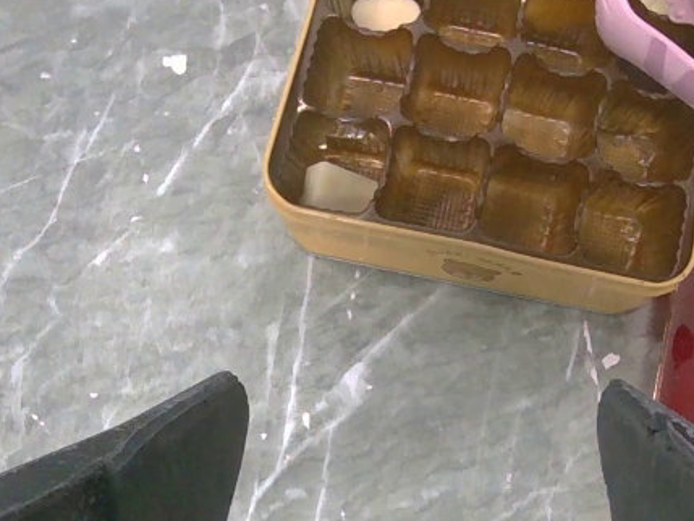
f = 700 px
> In three-dimensional space, how far apart are point x=686, y=232 and point x=275, y=389?
Approximately 192 mm.
> From where this photo was taken, how far away is point x=526, y=164?
Approximately 308 mm.
> Which has more distance from the camera: point x=686, y=232 or point x=275, y=389?
Point x=275, y=389.
